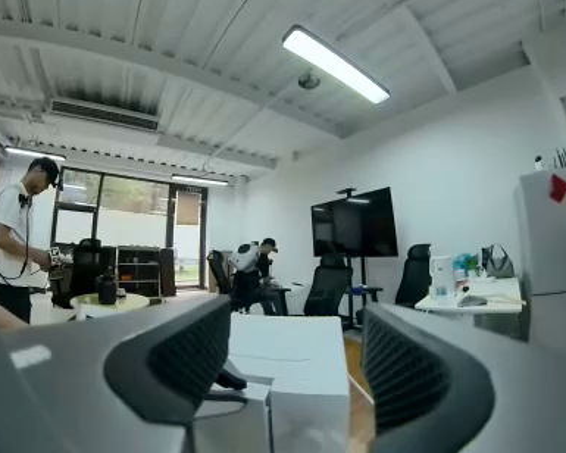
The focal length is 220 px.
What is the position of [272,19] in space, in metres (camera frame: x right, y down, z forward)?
(-0.124, -1.840, 1.486)

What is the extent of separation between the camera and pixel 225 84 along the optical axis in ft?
7.33

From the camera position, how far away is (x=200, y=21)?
1.47 m

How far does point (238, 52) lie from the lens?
1.87 meters

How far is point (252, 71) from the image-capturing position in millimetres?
2151

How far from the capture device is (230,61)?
6.512 ft

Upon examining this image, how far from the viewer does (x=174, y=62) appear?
6.208ft

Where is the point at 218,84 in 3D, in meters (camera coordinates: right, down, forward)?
(-0.778, -1.606, 2.199)

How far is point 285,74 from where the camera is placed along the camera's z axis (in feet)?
7.18

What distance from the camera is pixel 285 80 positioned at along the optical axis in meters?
2.28

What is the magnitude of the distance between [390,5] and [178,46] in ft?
6.87

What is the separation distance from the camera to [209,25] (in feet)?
5.02

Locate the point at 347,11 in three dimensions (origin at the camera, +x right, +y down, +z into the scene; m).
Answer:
(0.552, -1.855, 1.338)
